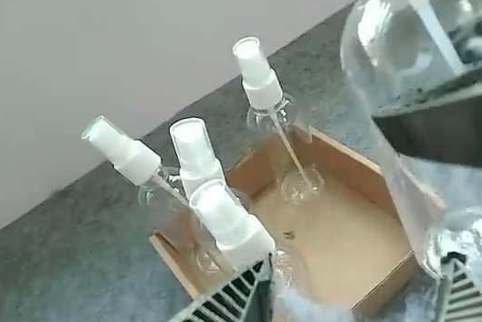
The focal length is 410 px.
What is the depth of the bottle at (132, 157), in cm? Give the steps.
Real size ≈ 9.2 cm
Edges: (100, 116), (188, 228)
Apparent size = √((188 - 100)² + (228 - 116)²) = 142 px
Distance from the camera = focal length · real size / apparent size = 410 · 9.2 / 142 = 26.6 cm
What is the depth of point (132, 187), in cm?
41.6
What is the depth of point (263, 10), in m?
0.453
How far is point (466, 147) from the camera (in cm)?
8.4
